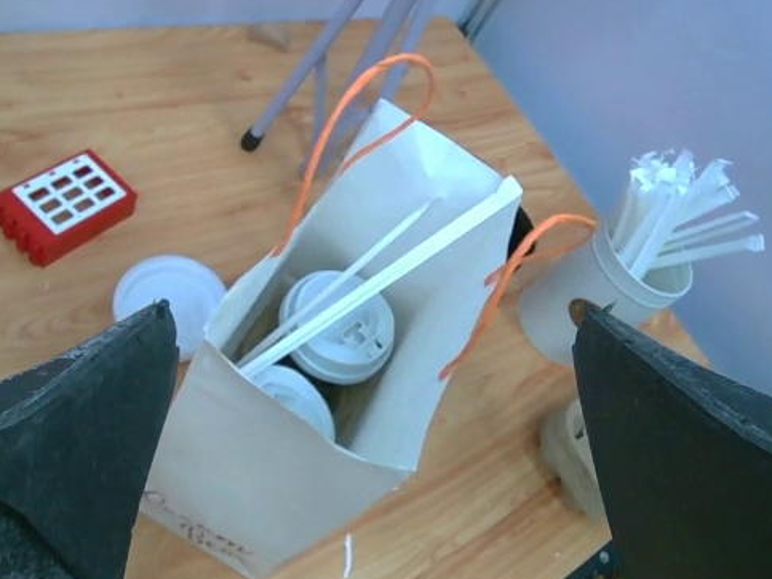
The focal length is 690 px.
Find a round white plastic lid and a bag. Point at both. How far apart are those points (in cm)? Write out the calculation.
Round white plastic lid: at (342, 355), depth ≈ 49.8 cm
Bag: at (258, 487), depth ≈ 37.0 cm
Difference across the image ≈ 6.2 cm
Depth difference = 49.8 - 37.0 = 12.8 cm
Total distance = √(difference across the image² + depth difference²) = √(6.2² + 12.8²) = 14.2 cm
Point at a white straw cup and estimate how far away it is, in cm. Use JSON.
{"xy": [587, 275], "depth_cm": 67.8}
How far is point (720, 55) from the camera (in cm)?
82.4
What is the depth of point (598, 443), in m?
0.131
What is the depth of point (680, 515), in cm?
9.7
